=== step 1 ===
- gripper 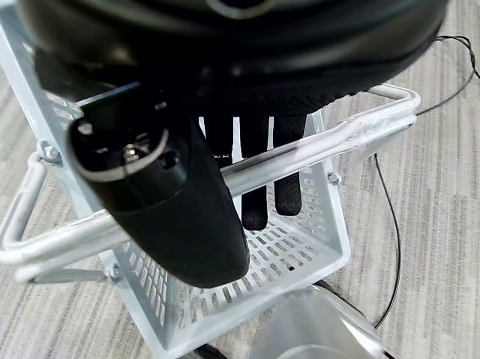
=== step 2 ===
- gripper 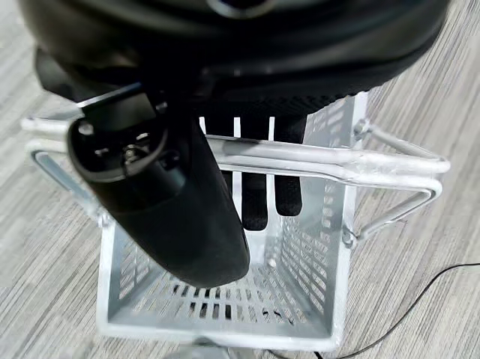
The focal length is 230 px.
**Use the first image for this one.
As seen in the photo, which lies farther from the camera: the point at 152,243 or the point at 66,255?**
point at 66,255

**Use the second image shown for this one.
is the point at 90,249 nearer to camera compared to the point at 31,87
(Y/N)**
Y.

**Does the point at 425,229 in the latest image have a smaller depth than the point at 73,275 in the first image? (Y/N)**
N.

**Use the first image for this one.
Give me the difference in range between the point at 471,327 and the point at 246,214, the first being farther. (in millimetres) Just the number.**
458

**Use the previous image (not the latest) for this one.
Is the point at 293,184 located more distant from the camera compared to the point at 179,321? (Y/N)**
N.

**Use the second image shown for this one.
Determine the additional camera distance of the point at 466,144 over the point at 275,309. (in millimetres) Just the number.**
381

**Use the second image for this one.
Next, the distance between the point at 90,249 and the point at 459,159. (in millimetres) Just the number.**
1079

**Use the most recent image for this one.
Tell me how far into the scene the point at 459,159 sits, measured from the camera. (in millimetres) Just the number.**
660

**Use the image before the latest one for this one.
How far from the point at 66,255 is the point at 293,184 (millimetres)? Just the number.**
123

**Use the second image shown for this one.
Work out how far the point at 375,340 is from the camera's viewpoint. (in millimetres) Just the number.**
571

